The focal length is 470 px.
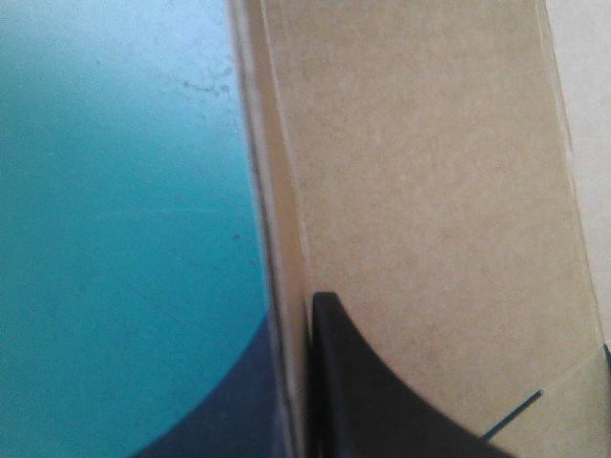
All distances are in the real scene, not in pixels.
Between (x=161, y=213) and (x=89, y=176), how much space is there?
0.063m

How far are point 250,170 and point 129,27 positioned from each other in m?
0.131

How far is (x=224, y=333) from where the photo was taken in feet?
1.070

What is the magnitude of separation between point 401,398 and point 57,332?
0.361 metres

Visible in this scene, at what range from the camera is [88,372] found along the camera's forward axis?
360 mm

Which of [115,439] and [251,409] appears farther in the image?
[115,439]

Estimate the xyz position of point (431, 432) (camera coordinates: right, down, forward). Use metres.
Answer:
(0.017, 0.030, 0.062)

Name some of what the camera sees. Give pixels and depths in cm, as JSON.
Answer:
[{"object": "teal-green tabletop", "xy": [115, 191], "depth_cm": 34.0}]

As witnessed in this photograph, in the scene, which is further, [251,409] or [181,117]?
[181,117]

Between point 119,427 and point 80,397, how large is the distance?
0.039 meters

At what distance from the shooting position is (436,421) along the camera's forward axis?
67 mm

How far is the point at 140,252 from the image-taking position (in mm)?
338

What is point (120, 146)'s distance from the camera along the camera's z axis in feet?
1.102

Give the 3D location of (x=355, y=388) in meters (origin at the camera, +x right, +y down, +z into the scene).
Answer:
(0.009, 0.029, 0.075)

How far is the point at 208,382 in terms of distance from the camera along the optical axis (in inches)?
13.11

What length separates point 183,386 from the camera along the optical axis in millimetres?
339

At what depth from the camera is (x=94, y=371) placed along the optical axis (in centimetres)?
35.9
